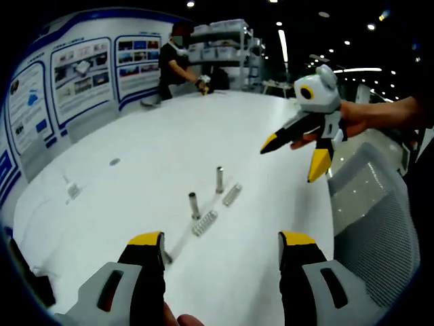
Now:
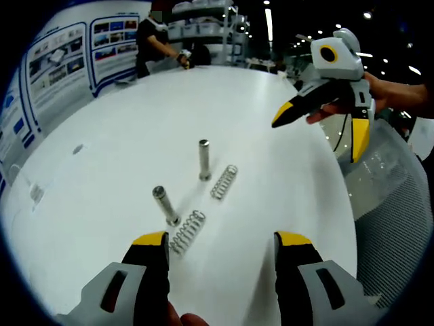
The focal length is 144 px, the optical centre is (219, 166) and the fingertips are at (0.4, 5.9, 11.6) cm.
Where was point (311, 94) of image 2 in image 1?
[293, 126]
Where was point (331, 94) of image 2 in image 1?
[311, 124]
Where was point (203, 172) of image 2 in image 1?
[218, 188]
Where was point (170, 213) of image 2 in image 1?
[196, 211]
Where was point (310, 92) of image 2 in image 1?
[293, 124]
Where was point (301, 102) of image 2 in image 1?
[284, 133]
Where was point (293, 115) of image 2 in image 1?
[277, 144]
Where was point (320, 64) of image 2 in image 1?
[301, 101]
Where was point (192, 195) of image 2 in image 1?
[210, 202]
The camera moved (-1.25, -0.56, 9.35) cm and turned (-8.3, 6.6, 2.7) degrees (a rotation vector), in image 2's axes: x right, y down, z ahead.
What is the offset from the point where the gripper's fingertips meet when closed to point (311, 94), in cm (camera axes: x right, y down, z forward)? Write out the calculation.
Same point in image 1: (293, 126)
Lens distortion: too large to triangulate
Depth ≈ 16.0 cm
Right of the camera ≈ 13.5 cm
Down from the camera ≈ -10.5 cm
Offset = (right, down, depth) − fingertips = (13.5, -10.5, 16.0) − (0.4, 5.9, 11.6) = (13.1, -16.4, 4.4) cm
Would closing now pinch that exact spot? no
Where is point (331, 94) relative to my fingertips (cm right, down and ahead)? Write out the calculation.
Same point in image 1: (311, 124)
Lens distortion: too large to triangulate
Depth ≈ 14.5 cm
Right of the camera ≈ 16.8 cm
Down from the camera ≈ -10.8 cm
Offset = (right, down, depth) − fingertips = (16.8, -10.8, 14.5) − (0.4, 5.9, 11.6) = (16.4, -16.7, 2.9) cm
Would closing now pinch that exact spot? no
